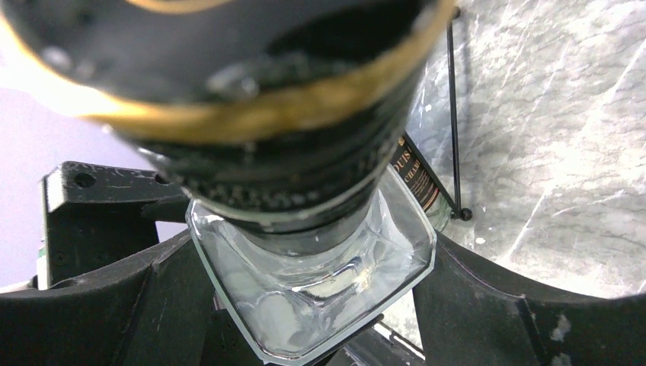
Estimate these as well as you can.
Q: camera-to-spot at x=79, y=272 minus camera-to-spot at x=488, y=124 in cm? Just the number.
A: -15.6
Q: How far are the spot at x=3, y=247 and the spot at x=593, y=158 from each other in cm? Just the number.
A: 82.6
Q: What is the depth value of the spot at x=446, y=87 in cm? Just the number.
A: 32.5
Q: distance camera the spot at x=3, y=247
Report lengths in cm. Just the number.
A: 56.3
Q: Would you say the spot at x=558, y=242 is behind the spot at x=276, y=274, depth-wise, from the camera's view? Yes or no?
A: yes
